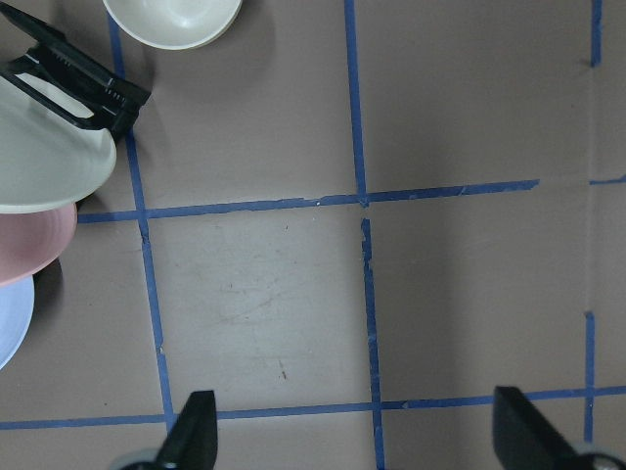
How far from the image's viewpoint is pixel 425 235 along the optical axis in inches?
19.52

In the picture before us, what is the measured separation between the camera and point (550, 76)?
45.9 centimetres

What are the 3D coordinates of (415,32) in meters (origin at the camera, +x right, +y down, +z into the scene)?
(0.094, -0.201, 0.456)

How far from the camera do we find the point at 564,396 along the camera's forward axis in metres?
0.53

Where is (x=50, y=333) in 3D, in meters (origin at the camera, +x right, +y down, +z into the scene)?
(-0.311, 0.114, 0.523)

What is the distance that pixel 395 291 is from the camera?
509 millimetres

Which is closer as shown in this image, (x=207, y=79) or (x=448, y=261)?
(x=207, y=79)

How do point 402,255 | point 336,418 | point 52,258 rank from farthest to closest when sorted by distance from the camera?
1. point 336,418
2. point 402,255
3. point 52,258

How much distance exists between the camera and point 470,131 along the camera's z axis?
47.3cm

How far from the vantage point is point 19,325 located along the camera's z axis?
46.5 cm

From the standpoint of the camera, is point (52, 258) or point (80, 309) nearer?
point (52, 258)

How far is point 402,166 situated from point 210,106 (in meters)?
0.21

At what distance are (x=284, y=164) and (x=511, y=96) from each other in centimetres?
24.2

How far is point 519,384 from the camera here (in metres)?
0.52

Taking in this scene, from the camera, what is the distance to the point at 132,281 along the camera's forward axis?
0.51 metres

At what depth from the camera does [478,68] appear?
46.1 cm

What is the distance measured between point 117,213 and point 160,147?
0.09 metres

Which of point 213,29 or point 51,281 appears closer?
point 213,29

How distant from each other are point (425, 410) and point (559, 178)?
299 mm

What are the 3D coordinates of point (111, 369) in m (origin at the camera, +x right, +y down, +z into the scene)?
(-0.243, 0.157, 0.530)

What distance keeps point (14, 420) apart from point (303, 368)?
0.35 meters

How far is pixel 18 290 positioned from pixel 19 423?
186mm

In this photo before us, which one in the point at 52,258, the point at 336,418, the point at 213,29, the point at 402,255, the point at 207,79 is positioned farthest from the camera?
the point at 336,418
